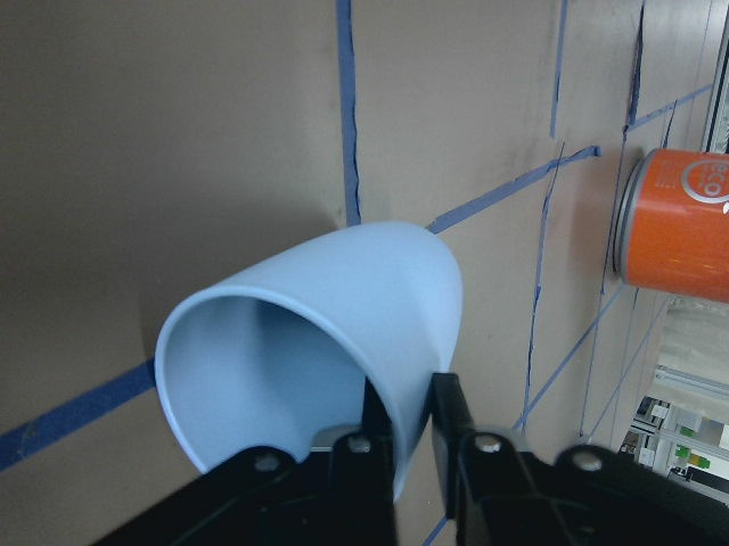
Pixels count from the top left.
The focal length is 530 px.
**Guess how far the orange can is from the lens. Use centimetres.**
61.3 centimeters

